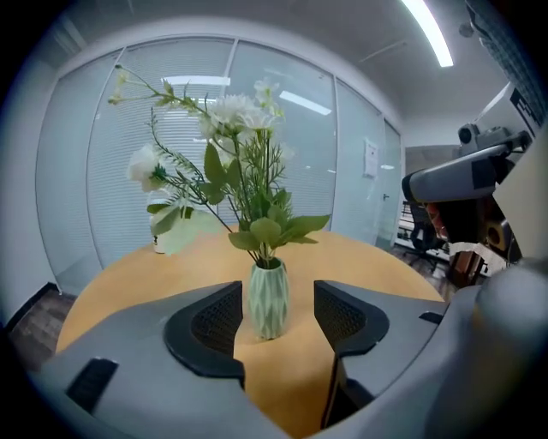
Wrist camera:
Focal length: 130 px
Find the real distance, not the image one, between the spot at (327, 166) and the spot at (258, 211).
=> 1.18 meters
If I'm looking through this camera, how far away is the spot at (319, 159)?
=> 1.05 meters
depth of the spot at (344, 172)
=> 1.20 meters
Depth order question: does the spot at (327, 166) come after the spot at (259, 320) going away from the camera? True or false?
=> true
Distance, the spot at (200, 237) to the spot at (259, 320)?
=> 0.51 meters
the depth at the spot at (200, 237)?
=> 0.53 meters
If I'm looking through this camera, how far away is the spot at (258, 211)?
=> 0.13 meters
